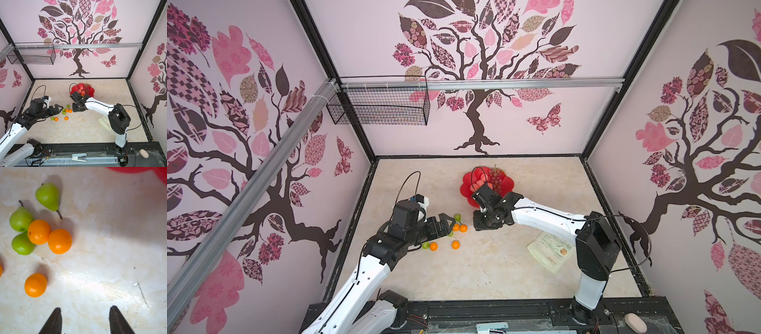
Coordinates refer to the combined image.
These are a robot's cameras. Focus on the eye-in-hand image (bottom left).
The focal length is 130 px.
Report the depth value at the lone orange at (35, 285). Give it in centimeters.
19.0 cm
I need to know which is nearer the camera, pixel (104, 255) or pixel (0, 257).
pixel (104, 255)
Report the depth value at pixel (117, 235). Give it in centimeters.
16.6 cm
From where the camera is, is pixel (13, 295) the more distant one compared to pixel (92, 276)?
yep
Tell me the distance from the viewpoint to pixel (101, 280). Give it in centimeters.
18.6 cm
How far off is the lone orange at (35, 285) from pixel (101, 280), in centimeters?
9.6 cm
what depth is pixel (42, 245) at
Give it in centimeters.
20.4 cm
